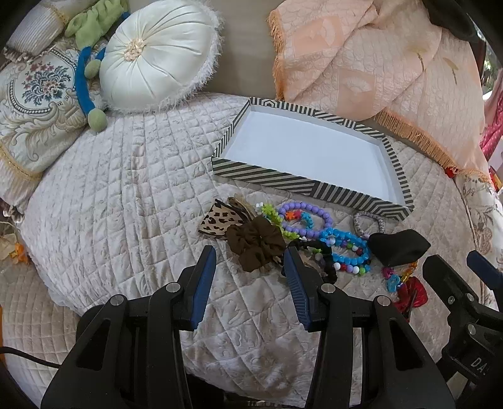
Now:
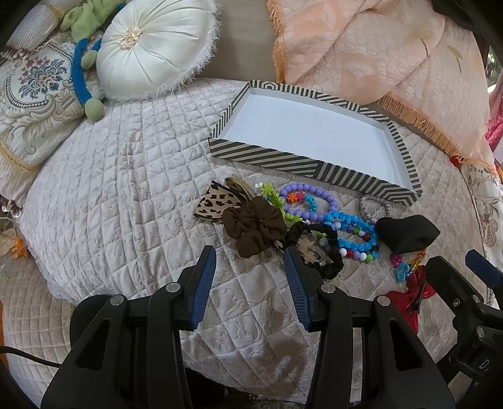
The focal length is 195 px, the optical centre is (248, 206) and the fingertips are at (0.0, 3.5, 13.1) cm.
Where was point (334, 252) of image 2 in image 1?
[328, 266]
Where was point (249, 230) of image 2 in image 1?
[251, 246]
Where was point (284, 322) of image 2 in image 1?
[283, 330]
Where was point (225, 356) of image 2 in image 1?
[227, 362]
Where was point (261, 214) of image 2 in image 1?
[264, 232]
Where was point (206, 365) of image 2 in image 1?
[209, 371]
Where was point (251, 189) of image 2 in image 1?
[252, 209]
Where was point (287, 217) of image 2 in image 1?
[286, 234]
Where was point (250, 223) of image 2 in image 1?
[252, 240]
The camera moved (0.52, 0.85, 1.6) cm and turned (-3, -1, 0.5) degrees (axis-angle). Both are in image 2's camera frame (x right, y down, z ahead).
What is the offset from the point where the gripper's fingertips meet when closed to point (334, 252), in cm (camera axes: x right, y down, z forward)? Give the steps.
Same point in image 1: (328, 266)
Lens distortion: small
Without the rotation = (328, 266) rotated by (3, 1, -0.5) degrees = (331, 255)
Disparity in x = 331 - 334 = -3 px, too small to triangulate
Depth ≈ 18.1 cm
Right of the camera ≈ 8.7 cm
Down from the camera ≈ 4.7 cm
Offset = (right, down, depth) - fingertips = (8.7, 4.7, 18.1) - (0.0, 3.5, 13.1) = (8.7, 1.2, 5.0) cm
Between the fingers? no
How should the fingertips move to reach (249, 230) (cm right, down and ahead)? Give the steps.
Same point in image 1: (251, 246)
Lens distortion: small
Without the rotation = (251, 246) rotated by (3, 1, -0.5) degrees = (255, 235)
Disparity in x = 255 - 249 = 6 px, too small to triangulate
Depth ≈ 17.2 cm
Right of the camera = (x - centre x) × depth / focal length = (249 - 248) × 17.2 / 195 = 0.1 cm
Down from the camera = (y - centre y) × depth / focal length = (230 - 206) × 17.2 / 195 = 2.1 cm
Offset = (right, down, depth) - fingertips = (0.1, 2.1, 17.2) - (0.0, 3.5, 13.1) = (0.1, -1.4, 4.1) cm
Between the fingers? no
